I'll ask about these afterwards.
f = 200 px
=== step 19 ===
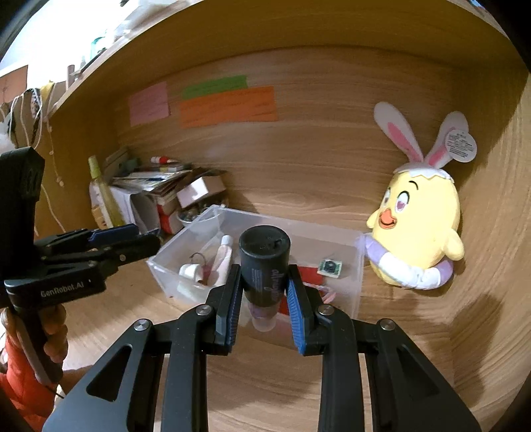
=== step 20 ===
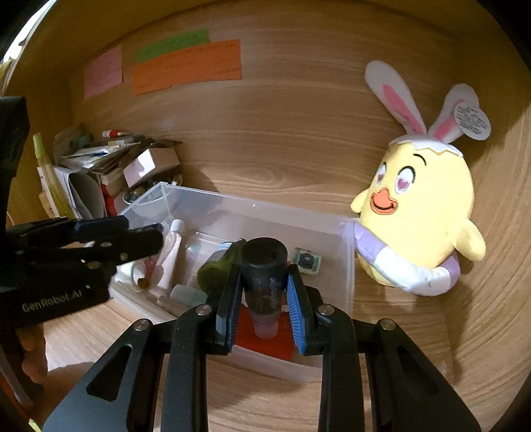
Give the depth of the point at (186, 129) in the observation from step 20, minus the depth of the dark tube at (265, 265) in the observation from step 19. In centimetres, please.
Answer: 20 cm.
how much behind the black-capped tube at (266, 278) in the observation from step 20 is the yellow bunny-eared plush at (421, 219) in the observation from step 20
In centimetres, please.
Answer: 4 cm.
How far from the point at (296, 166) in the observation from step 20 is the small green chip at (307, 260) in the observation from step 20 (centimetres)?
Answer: 14 cm.
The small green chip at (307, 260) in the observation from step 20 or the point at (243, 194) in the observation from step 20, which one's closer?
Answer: The small green chip at (307, 260) in the observation from step 20.
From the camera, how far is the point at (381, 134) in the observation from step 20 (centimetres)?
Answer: 23 cm.
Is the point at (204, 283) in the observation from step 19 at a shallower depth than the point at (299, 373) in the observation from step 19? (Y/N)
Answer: N.
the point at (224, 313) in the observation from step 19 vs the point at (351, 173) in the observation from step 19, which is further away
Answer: The point at (351, 173) in the observation from step 19.
